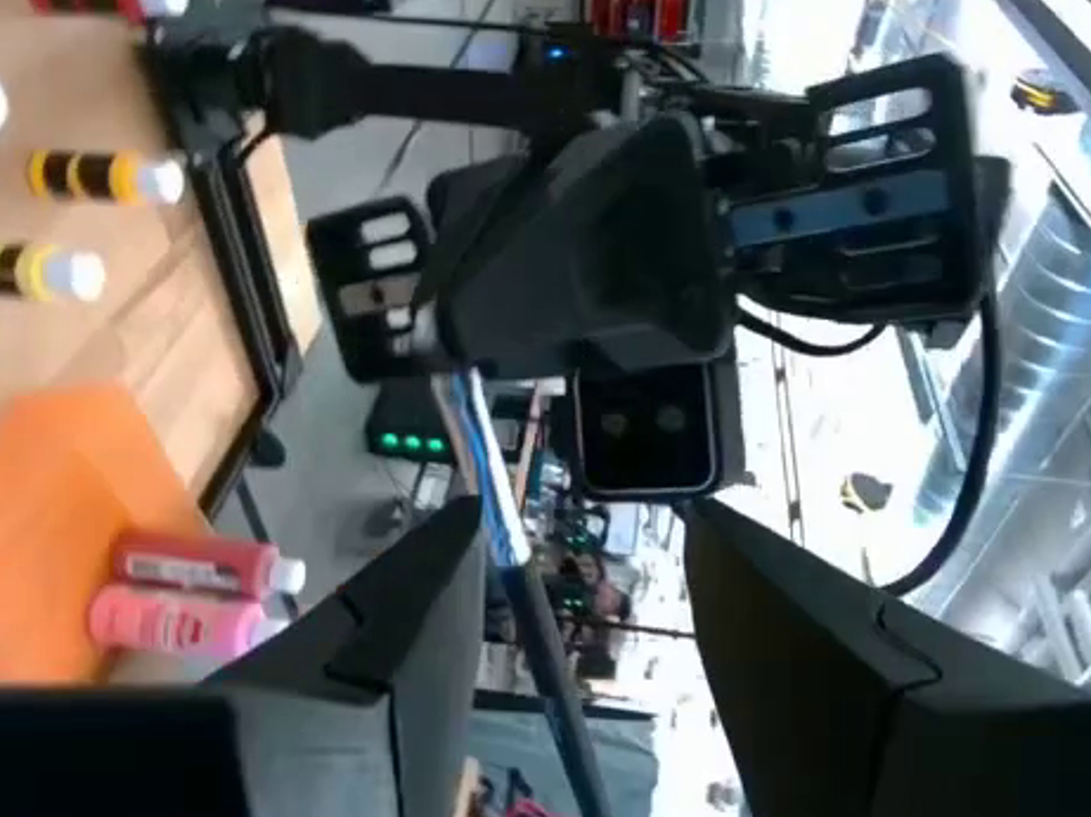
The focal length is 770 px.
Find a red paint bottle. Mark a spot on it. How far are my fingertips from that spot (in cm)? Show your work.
Where the fingertips would meet: pixel (596, 531), depth ≈ 10.9 cm
Red paint bottle: pixel (223, 567), depth ≈ 65.0 cm
Ahead = object depth − fingertip depth = 65.0 − 10.9 = 54.1 cm
Right of the fingertips ≈ -26.3 cm
Down from the fingertips ≈ 12.3 cm
Total distance = √(ahead² + right² + down²) = √(54.1² + (-26.3)² + 12.3²) = 61.4 cm
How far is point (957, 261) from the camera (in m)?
0.172
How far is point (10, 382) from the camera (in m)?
0.535
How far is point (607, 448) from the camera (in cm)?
24.0
